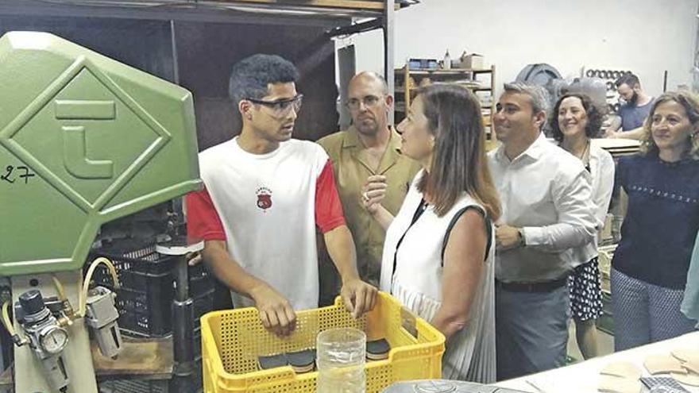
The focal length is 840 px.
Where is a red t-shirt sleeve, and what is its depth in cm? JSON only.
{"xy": [327, 201], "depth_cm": 251.7}
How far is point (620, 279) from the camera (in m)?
3.032
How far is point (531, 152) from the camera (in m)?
2.833
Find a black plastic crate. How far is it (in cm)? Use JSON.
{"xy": [151, 290], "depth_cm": 267.7}
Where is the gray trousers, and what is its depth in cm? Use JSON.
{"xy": [531, 331], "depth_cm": 279.6}
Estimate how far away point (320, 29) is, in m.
3.306
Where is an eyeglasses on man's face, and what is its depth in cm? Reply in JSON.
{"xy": [281, 105], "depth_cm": 243.8}
